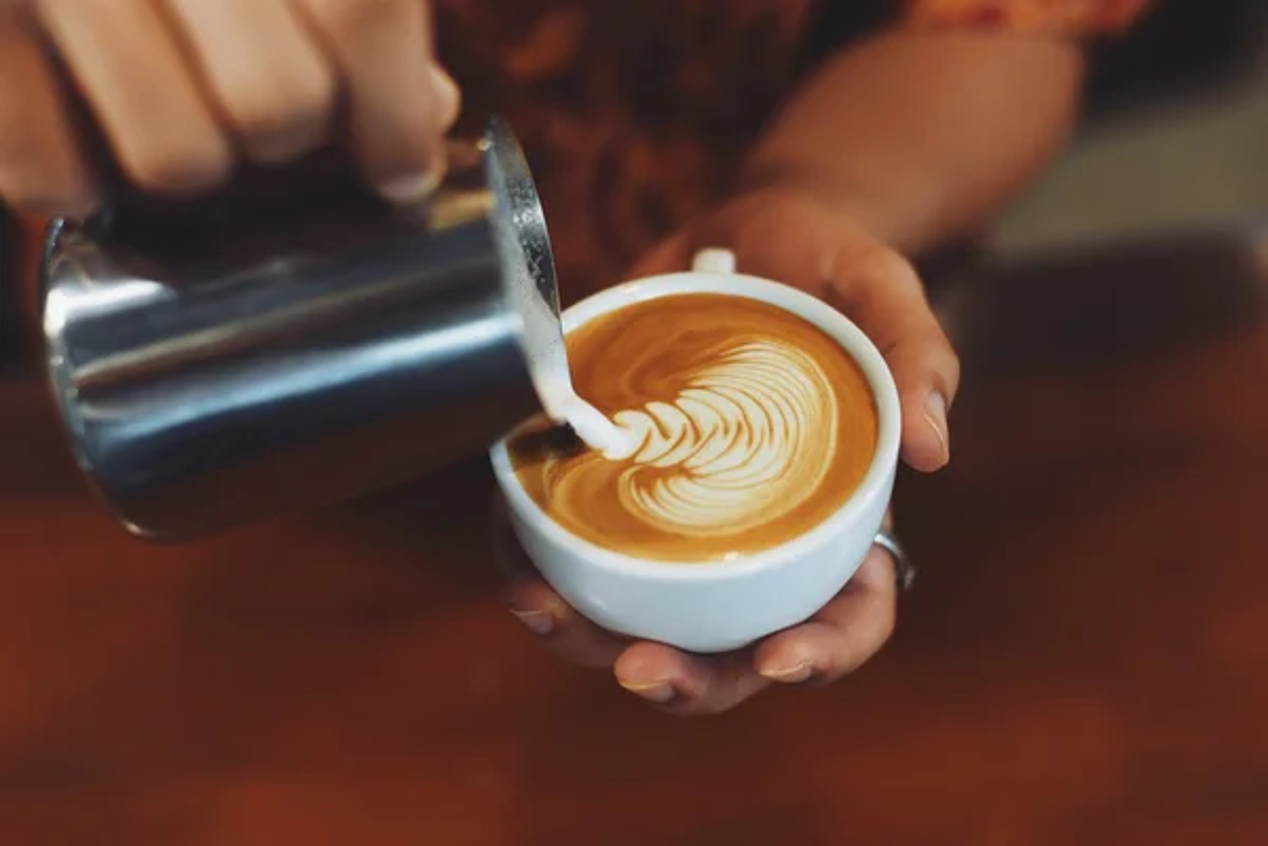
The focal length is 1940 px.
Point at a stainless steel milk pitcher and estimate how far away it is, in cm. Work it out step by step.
Position in the image: (301, 341)
Edges: (56, 396), (554, 282)
Apparent size = sqrt((554 - 56)^2 + (396 - 282)^2) = 511 px
Actual size: about 11.6 cm
Distance = focal length * actual size / apparent size = 1940 * 11.6 / 511 = 44.0 cm
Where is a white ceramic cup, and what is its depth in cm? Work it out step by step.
Position in the image: (740, 580)
Edges: (630, 635), (842, 318)
Apparent size = sqrt((842 - 630)^2 + (635 - 318)^2) = 381 px
Actual size: about 9.7 cm
Distance = focal length * actual size / apparent size = 1940 * 9.7 / 381 = 49.4 cm
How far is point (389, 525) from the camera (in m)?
0.669
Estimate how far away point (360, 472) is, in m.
0.457
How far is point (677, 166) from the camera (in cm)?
70.1
